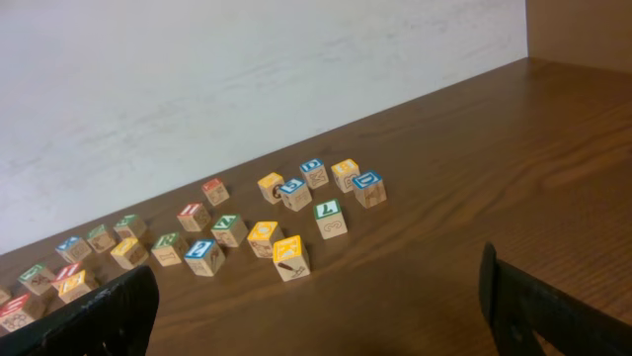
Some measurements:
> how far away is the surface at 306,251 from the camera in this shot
349 millimeters
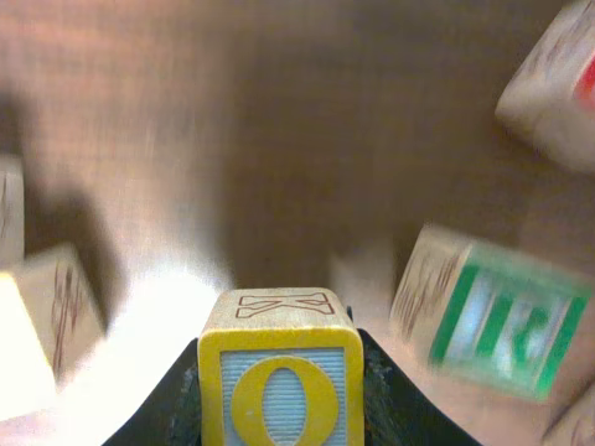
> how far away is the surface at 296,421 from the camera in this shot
75 millimeters
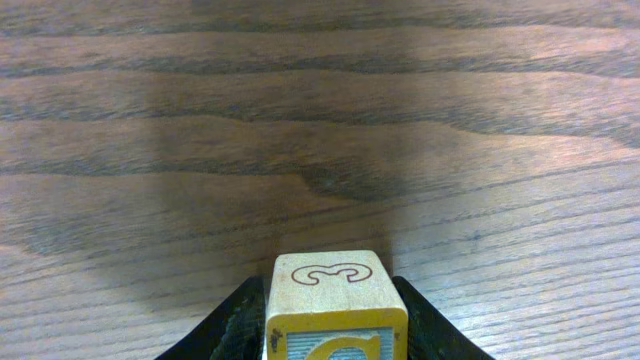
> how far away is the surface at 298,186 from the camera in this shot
91 millimeters
